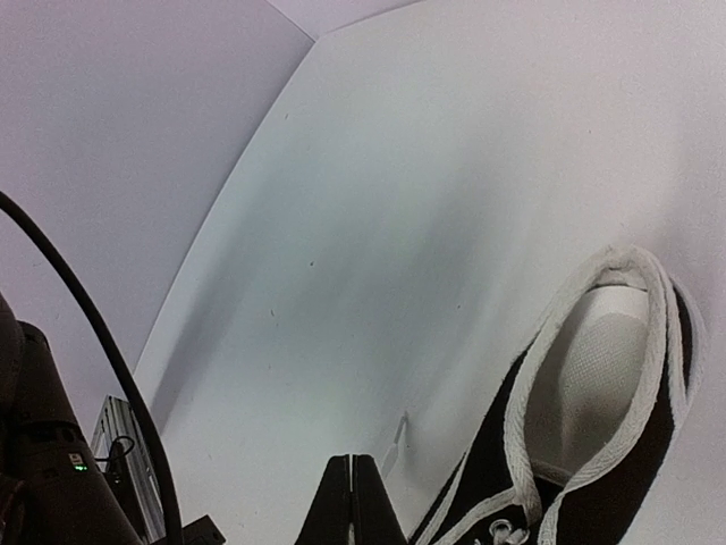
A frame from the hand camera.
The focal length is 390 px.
How much more distant than the surface at column 283, row 489 is the surface at column 321, row 191, in millimetres?
=> 127
How much more distant than the surface at column 447, row 244 is the surface at column 321, row 234, in millimetres?
=> 104
How much more distant than the surface at column 513, row 455 is the surface at column 346, row 14, in millimetres?
=> 417
i need the depth for the surface at column 549, row 499
(Unit: millimetres)
=> 108
How far is it from the surface at column 513, row 455 over to the surface at column 283, row 489, in millimetres?
=> 213
